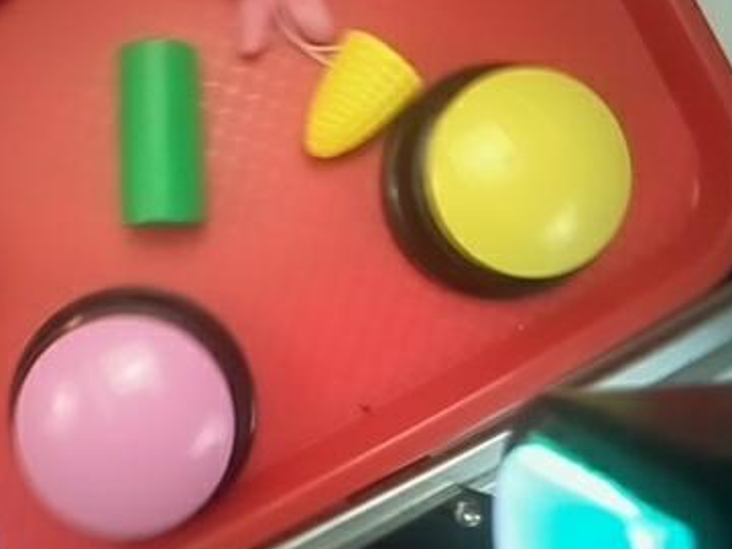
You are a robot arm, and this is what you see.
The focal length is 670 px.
[request] Of the two, point <576, 25> and point <523, 135>, which one is farther back? Tell me briefly.
[reply] Point <576, 25>, I'd say.
[request] What depth does the camera see point <120, 306> at (inches)? Tell me briefly.
[reply] Maybe 8.4 inches.
[request] Could you estimate how far point <151, 179> is from the camera (inches)? Answer in a sentence.
[reply] It's roughly 8.4 inches from the lens.
[request] What depth would a depth sensor at the camera report for point <3, 218> (inches)? Tell me briefly.
[reply] 9.0 inches from the camera.
[request] What distance is point <190, 547> from the camera at (inches)? Tell me briefly.
[reply] Roughly 9.1 inches from the viewpoint.
[request] how far away is point <151, 179> from point <190, 547>
[inches] Tell me briefly.
[reply] About 5.1 inches.
[request] Is distance camera to point <72, 350> smaller than 4 inches? Answer yes or no.
[reply] no
[request] Could you work out the distance between point <523, 135> and point <576, 25> (inches)? Tell me briefly.
[reply] 3.0 inches
